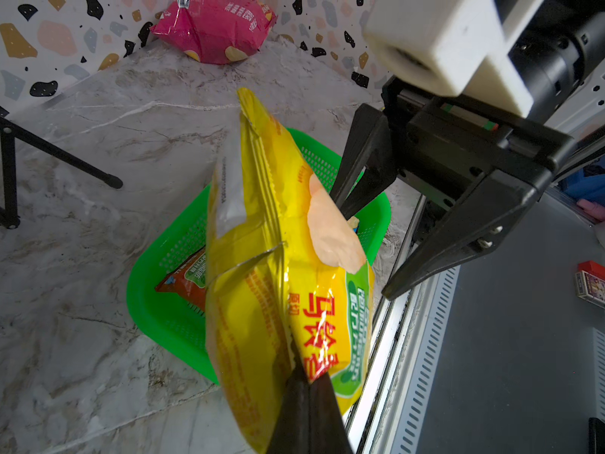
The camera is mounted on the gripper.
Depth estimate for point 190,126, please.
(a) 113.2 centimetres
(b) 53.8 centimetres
b
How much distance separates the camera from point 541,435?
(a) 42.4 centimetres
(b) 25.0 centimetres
a
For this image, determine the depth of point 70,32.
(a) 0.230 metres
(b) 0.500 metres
b
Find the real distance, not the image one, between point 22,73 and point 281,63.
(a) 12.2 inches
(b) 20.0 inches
b
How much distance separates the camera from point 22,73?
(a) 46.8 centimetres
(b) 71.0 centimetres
a
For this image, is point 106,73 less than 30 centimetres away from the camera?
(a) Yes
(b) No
b
